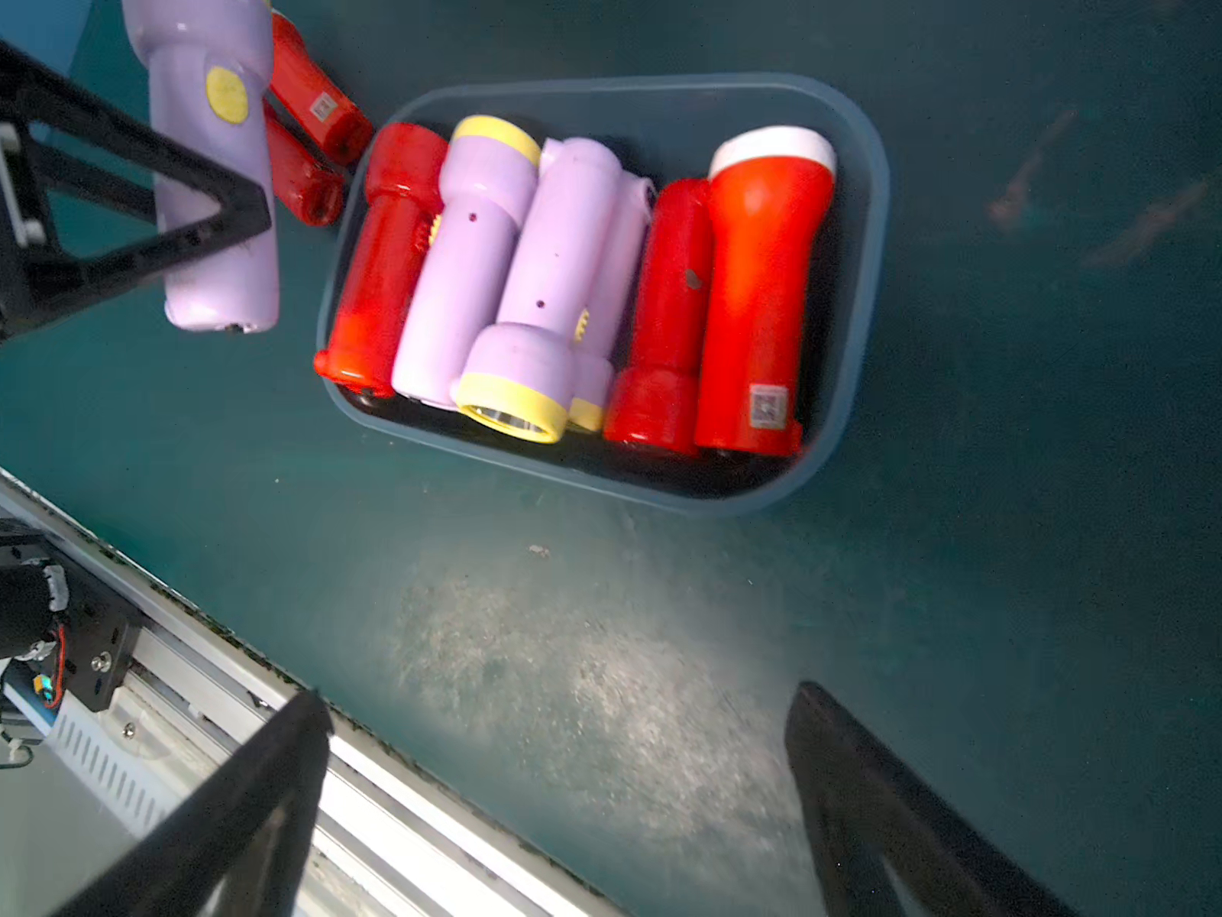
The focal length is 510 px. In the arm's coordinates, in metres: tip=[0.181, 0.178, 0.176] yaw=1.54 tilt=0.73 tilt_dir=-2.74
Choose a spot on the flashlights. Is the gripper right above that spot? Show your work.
Flashlights: pixel (758, 278)
Going straight down, the gripper lands at: (664, 613)
Gap right in the picture ~ 0.049 m
Gap up in the picture ~ 0.127 m
Picture right, in the arm's axes = (cos(yaw), sin(yaw)) = (cos(1.54), sin(1.54)) = (0.031, 1.000)
Picture up, in the arm's axes = (-sin(yaw), cos(yaw)) = (-1.000, 0.031)
Move = gap right * picture right + gap up * picture up = 0.049 * (0.031, 1.000) + 0.127 * (-1.000, 0.031) = (-0.125, 0.053) m
Goal = tip + move = (0.181, 0.178) + (-0.125, 0.053) = (0.056, 0.231) m
Length of the move = sqrt((-0.125)**2 + 0.053**2) = 0.136 m
Lined up (within 0.02 m)? 0.136 >= 0.02, so no
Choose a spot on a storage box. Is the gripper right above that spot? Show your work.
Storage box: pixel (868, 237)
Going straight down, the gripper lands at: (664, 613)
Gap right in the picture ~ 0.086 m
Gap up in the picture ~ 0.132 m
Picture right, in the arm's axes = (cos(yaw), sin(yaw)) = (cos(1.54), sin(1.54)) = (0.031, 1.000)
Picture up, in the arm's axes = (-sin(yaw), cos(yaw)) = (-1.000, 0.031)
Move = gap right * picture right + gap up * picture up = 0.086 * (0.031, 1.000) + 0.132 * (-1.000, 0.031) = (-0.129, 0.090) m
Goal = tip + move = (0.181, 0.178) + (-0.129, 0.090) = (0.052, 0.268) m
Length of the move = sqrt((-0.129)**2 + 0.090**2) = 0.157 m
Lined up (within 0.02 m)? 0.157 >= 0.02, so no
